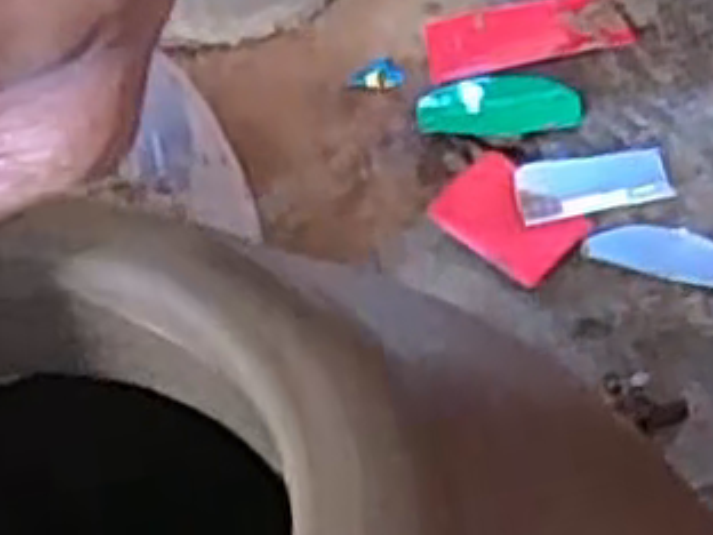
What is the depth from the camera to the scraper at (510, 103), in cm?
80.8
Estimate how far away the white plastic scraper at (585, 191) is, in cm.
75.8
